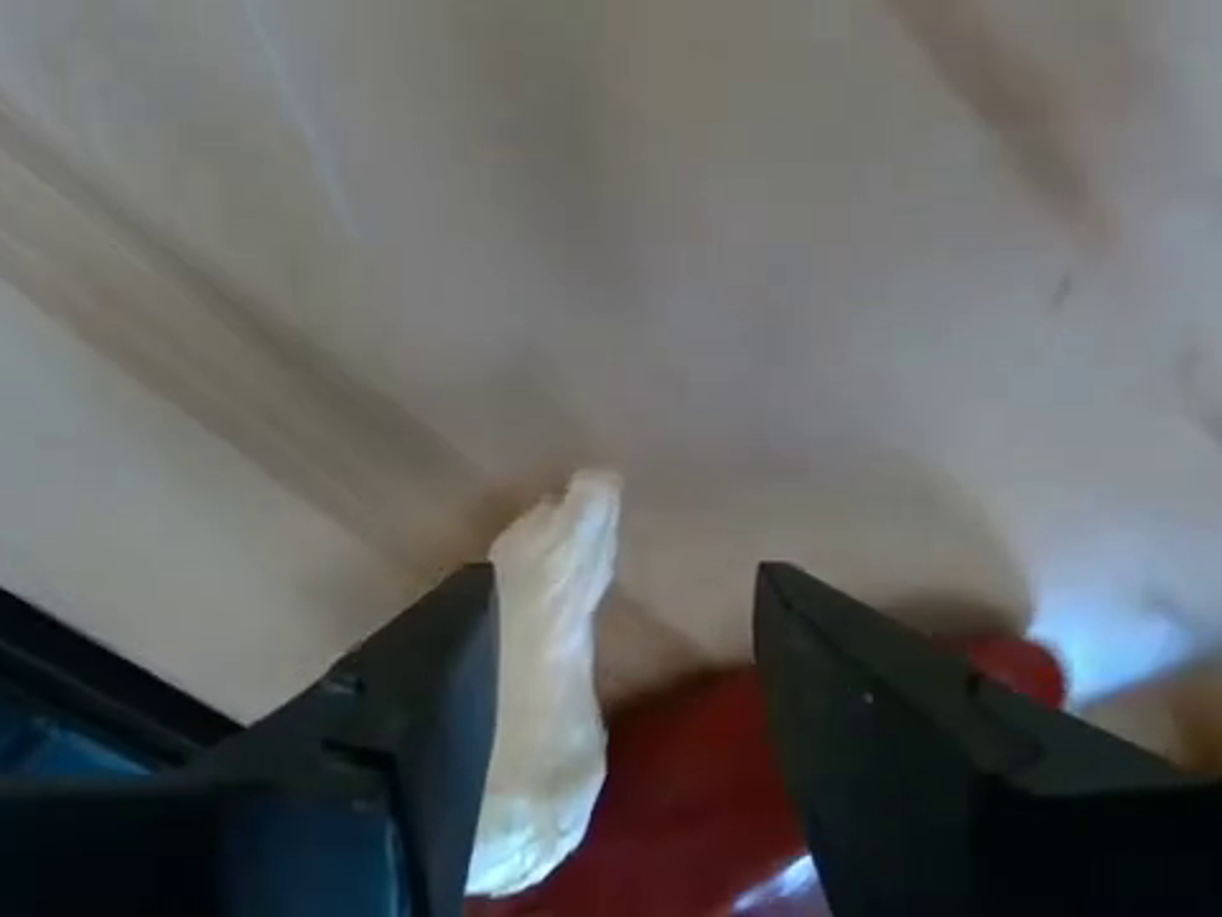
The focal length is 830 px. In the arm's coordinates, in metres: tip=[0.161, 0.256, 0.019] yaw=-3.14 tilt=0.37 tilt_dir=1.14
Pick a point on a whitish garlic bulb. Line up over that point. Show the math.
Whitish garlic bulb: pixel (546, 668)
Spot straight below the gripper: (657, 498)
Error right in the image ≈ -0.012 m
Error up in the image ≈ -0.013 m
Image right, in the arm's axes = (cos(yaw), sin(yaw)) = (cos(-3.14), sin(-3.14)) = (-1.000, -0.002)
Image up, in the arm's axes = (-sin(yaw), cos(yaw)) = (0.002, -1.000)
Move = error right * image right + error up * image up = -0.012 * (-1.000, -0.002) + (-0.013) * (0.002, -1.000) = (0.012, 0.013) m
Target = tip + move = (0.161, 0.256) + (0.012, 0.013) = (0.173, 0.269) m
Length of the move = sqrt(0.012^2 + 0.013^2) = 0.018 m
Lined up before moving (within 0.02 m)? 0.018 < 0.02, so yes
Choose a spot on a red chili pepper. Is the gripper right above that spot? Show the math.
Red chili pepper: pixel (698, 767)
Spot straight below the gripper: (657, 498)
Error right in the image ≈ 0.012 m
Error up in the image ≈ -0.041 m
Image right, in the arm's axes = (cos(yaw), sin(yaw)) = (cos(-3.14), sin(-3.14)) = (-1.000, -0.002)
Image up, in the arm's axes = (-sin(yaw), cos(yaw)) = (0.002, -1.000)
Move = error right * image right + error up * image up = 0.012 * (-1.000, -0.002) + (-0.041) * (0.002, -1.000) = (-0.012, 0.041) m
Target = tip + move = (0.161, 0.256) + (-0.012, 0.041) = (0.149, 0.297) m
Length of the move = sqrt((-0.012)^2 + 0.041^2) = 0.043 m
Lined up (within 0.02 m)? 0.043 >= 0.02, so no
